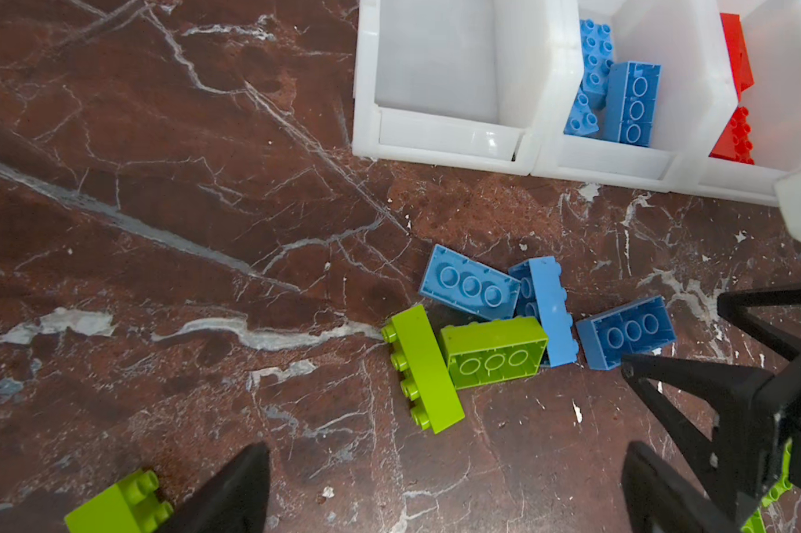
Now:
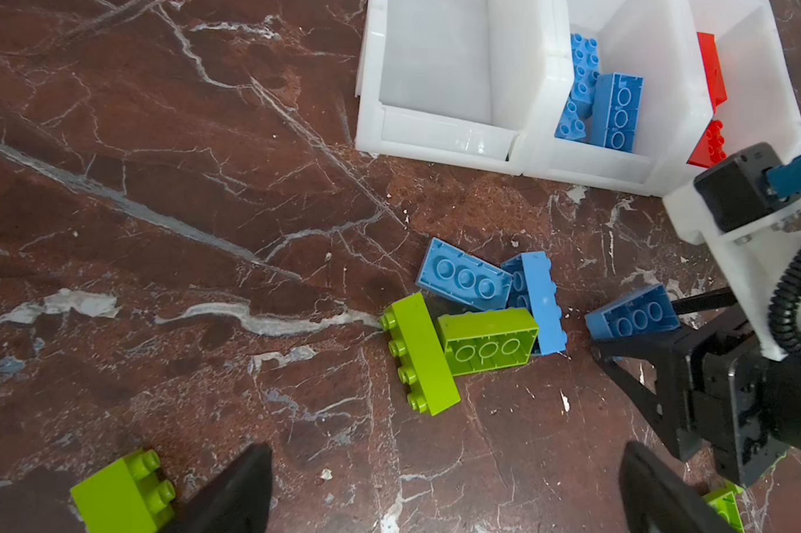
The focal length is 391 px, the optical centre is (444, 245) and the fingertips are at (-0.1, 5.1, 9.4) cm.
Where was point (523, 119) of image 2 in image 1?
[530, 116]
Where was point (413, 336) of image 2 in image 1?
[414, 351]
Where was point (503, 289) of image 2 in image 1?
[511, 295]
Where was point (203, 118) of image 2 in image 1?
[196, 127]
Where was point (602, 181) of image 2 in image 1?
[616, 178]
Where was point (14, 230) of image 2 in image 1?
[9, 249]
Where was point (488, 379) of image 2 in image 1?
[495, 391]
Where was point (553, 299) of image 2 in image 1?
[563, 307]
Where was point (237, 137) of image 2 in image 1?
[232, 145]
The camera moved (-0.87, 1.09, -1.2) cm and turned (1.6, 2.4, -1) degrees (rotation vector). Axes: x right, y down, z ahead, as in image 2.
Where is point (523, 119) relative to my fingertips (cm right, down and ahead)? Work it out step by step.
Match in image 1: (530, 116)
Lens distortion: small
Corrected for the turn = (530, 116) rotated by (-1.6, -2.4, 1) degrees = (514, 130)
Disparity in y = 130 - 119 = 11 px
Pixels from centre = 130 - 245 = -115 px
Depth = (focal length × move down - pixels from centre × move ahead) / disparity = (391 × 1.09 - (-115) × (-1.2)) / 11 = (426.19 - 138) / 11 = 288.19 / 11 = 26.2 cm
Right of the camera ≈ 5.3 cm
Down from the camera ≈ -7.9 cm
From the fingertips = (right, down, depth) - fingertips = (5.3, -7.9, 26.2) - (-0.1, 5.1, 9.4) = (5.4, -13.0, 16.8) cm
Would closing now pinch that exact spot? no
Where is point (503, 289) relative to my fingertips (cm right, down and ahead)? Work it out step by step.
Match in image 1: (511, 295)
Lens distortion: small
Corrected for the turn = (511, 295) rotated by (-1.6, -2.4, 1) degrees = (494, 307)
Disparity in y = 307 - 289 = 18 px
Pixels from centre = 307 - 245 = 62 px
Depth = (focal length × move down - pixels from centre × move ahead) / disparity = (391 × 1.09 - 62 × (-1.2)) / 18 = (426.19 - (-74.4)) / 18 = 500.59 / 18 = 27.8 cm
Right of the camera ≈ 4.2 cm
Down from the camera ≈ 2.9 cm
From the fingertips = (right, down, depth) - fingertips = (4.2, 2.9, 27.8) - (-0.1, 5.1, 9.4) = (4.3, -2.2, 18.4) cm
Would closing now pinch that exact spot? no
